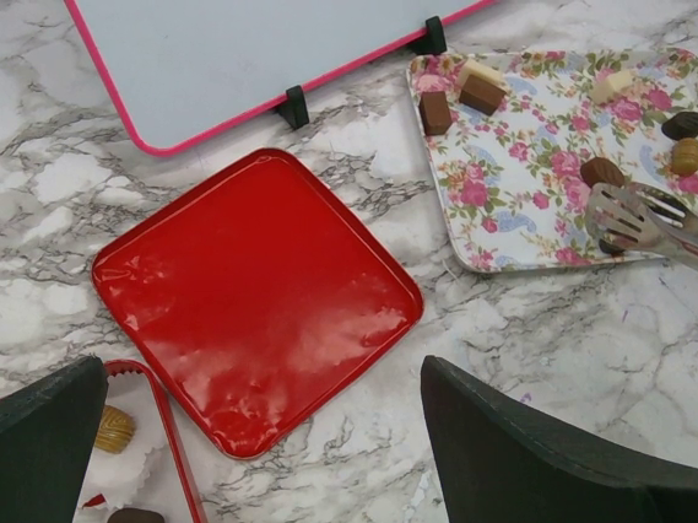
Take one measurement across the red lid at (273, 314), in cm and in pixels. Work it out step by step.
Real span ≈ 18.6 cm
Opposite edges: (179, 198), (336, 391)
Apparent span = sqrt((336 - 179)^2 + (391 - 198)^2) = 249 px
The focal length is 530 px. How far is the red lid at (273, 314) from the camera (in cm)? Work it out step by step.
Distance = focal length * real span / apparent span = 530 * 18.6 / 249 = 39.6 cm
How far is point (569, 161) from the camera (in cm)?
45.9
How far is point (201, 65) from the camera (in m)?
0.390
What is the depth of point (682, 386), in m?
0.397
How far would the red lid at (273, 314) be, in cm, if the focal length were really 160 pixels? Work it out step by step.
Distance = focal length * real span / apparent span = 160 * 18.6 / 249 = 12.0 cm
